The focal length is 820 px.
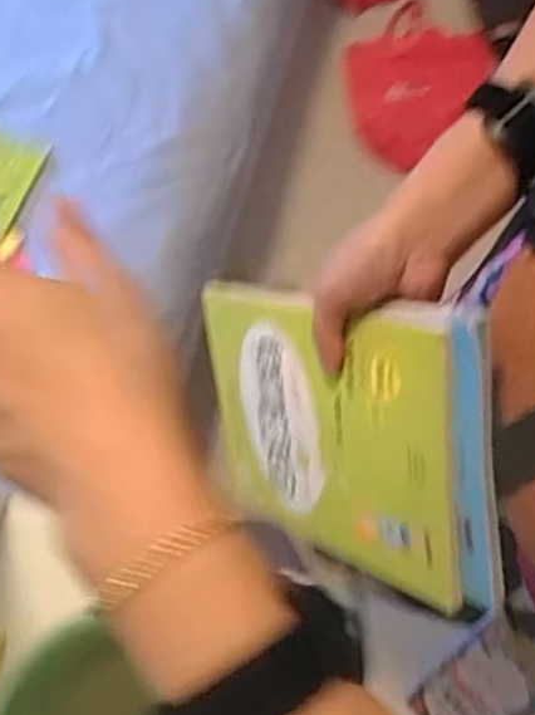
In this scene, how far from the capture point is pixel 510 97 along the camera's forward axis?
0.426 m

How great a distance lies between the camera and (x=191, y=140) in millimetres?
1361

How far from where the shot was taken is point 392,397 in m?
0.470

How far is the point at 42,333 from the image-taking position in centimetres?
25.3

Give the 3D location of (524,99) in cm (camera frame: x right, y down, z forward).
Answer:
(13.5, -13.5, 42.5)

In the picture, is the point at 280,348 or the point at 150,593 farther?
the point at 280,348

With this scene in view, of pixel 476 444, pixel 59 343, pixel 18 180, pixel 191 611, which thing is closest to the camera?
pixel 191 611

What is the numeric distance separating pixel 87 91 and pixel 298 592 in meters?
1.265

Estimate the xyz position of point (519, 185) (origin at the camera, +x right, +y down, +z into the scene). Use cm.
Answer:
(13.7, -9.4, 44.1)

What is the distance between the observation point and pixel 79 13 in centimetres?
135.8

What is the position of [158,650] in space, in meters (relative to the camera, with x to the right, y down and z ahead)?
(-0.030, 0.081, 0.229)

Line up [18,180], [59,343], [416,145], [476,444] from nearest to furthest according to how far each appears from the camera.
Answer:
[59,343] → [476,444] → [18,180] → [416,145]

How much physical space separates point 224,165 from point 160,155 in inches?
4.38

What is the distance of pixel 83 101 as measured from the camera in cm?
136.0

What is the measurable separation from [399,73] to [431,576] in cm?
141.6

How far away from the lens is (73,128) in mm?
1339

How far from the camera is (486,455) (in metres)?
0.424

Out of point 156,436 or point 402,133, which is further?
point 402,133

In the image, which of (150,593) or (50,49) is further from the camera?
(50,49)

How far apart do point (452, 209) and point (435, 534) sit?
185 millimetres

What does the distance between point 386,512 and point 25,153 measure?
3.326ft

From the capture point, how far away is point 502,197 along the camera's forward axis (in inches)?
17.40
